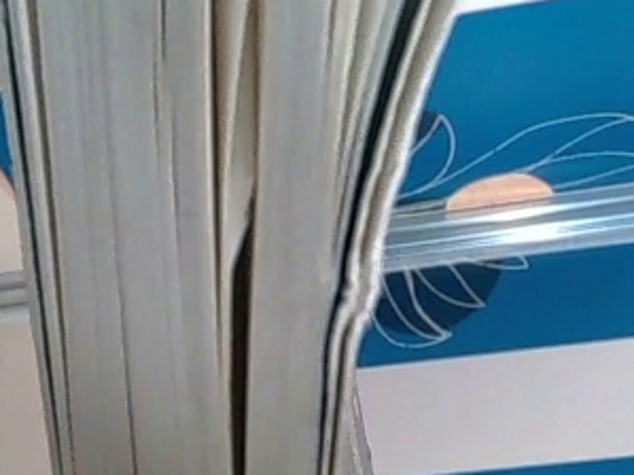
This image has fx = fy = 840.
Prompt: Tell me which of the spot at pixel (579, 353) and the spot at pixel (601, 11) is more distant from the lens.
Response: the spot at pixel (579, 353)

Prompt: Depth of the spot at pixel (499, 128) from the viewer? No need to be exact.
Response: roughly 74 centimeters

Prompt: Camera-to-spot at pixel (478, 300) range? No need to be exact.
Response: roughly 82 centimeters

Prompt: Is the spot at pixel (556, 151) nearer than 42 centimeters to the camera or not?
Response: no

